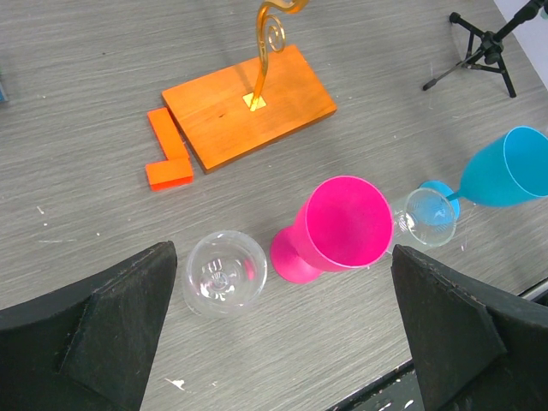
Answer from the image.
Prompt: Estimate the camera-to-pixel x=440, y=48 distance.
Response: 645 millimetres.

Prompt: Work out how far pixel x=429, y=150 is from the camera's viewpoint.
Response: 571 millimetres.

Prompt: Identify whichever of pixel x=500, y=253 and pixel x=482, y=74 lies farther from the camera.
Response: Pixel x=482, y=74.

